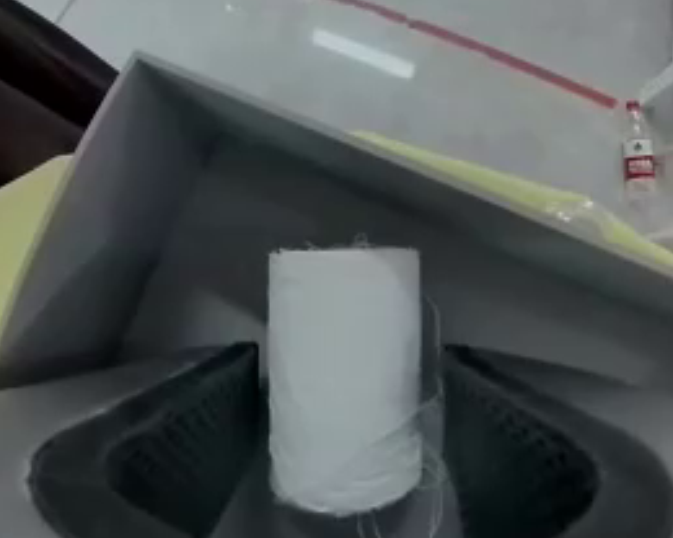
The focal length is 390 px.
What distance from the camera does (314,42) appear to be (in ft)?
2.90

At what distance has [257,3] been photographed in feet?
2.97

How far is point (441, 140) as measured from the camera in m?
0.84

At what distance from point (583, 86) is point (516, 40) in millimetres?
209

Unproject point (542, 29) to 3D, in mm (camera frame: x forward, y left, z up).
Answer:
(796, -538, 587)

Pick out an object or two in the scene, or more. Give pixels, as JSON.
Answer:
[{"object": "grey box", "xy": [177, 213]}, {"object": "white spool", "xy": [345, 368]}]

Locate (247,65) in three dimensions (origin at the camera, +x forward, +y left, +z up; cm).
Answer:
(91.0, 24.2, 51.8)

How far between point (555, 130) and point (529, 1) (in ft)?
1.24

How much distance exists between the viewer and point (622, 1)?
753 mm

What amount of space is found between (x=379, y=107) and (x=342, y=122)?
0.10 metres

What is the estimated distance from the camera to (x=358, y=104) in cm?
87.1

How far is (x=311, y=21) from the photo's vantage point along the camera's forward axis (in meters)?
0.88

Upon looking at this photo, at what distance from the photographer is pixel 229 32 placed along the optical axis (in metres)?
0.92

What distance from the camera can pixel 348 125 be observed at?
2.863ft

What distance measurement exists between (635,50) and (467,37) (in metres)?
0.47
